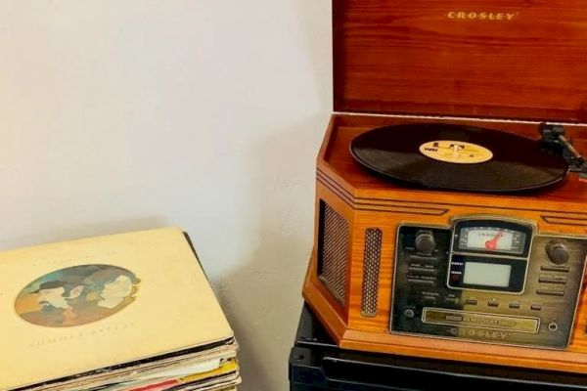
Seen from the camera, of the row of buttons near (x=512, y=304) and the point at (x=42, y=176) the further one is the point at (x=42, y=176).
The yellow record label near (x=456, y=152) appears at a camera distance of 1.37 m.
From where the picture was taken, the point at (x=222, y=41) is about 1.59 m away.
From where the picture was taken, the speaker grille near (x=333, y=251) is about 1.39 m away.
